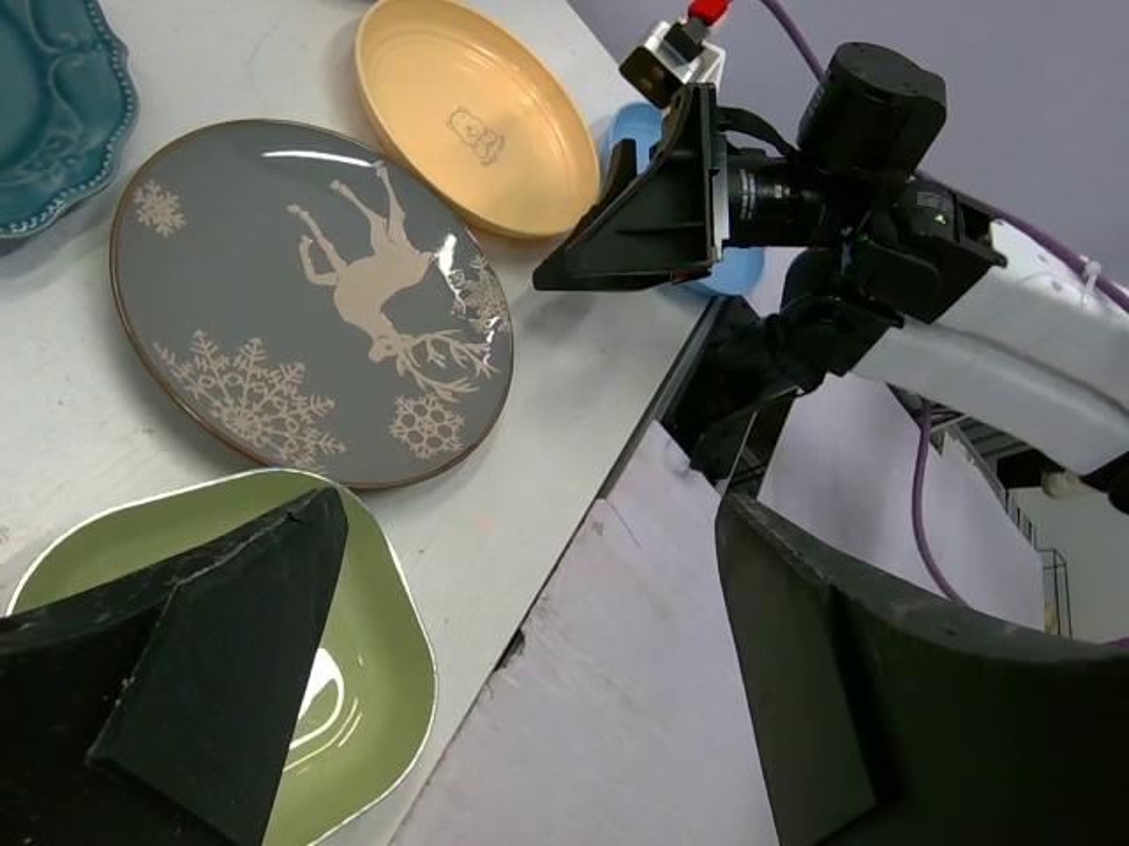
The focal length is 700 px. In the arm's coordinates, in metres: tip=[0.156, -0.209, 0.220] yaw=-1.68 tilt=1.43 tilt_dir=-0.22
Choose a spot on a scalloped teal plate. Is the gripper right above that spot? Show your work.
Scalloped teal plate: at (67, 101)
Spot straight below the gripper: (244, 656)
Offset right in the picture: about -0.137 m
Offset up in the picture: about 0.231 m
Picture right, in the arm's axes = (cos(yaw), sin(yaw)) = (cos(-1.68), sin(-1.68)) = (-0.109, -0.994)
Picture up, in the arm's axes = (-sin(yaw), cos(yaw)) = (0.994, -0.109)
Move = offset right * picture right + offset up * picture up = -0.137 * (-0.109, -0.994) + 0.231 * (0.994, -0.109) = (0.245, 0.111) m
Target = tip + move = (0.156, -0.209) + (0.245, 0.111) = (0.401, -0.098) m
Length of the move = sqrt(0.245^2 + 0.111^2) = 0.269 m
Lined up (within 0.02 m)? 0.269 >= 0.02, so no
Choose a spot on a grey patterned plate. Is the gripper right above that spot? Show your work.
Grey patterned plate: at (304, 295)
Spot straight below the gripper: (244, 656)
Offset right in the picture: about -0.012 m (as if seen from straight overhead; perspective puts the point's pixel right of the landing spot)
Offset up in the picture: about 0.184 m
Picture right, in the arm's axes = (cos(yaw), sin(yaw)) = (cos(-1.68), sin(-1.68)) = (-0.109, -0.994)
Picture up, in the arm's axes = (-sin(yaw), cos(yaw)) = (0.994, -0.109)
Move = offset right * picture right + offset up * picture up = -0.012 * (-0.109, -0.994) + 0.184 * (0.994, -0.109) = (0.184, -0.008) m
Target = tip + move = (0.156, -0.209) + (0.184, -0.008) = (0.340, -0.217) m
Length of the move = sqrt(0.184^2 + (-0.008)^2) = 0.184 m
Lined up (within 0.02 m)? 0.184 >= 0.02, so no
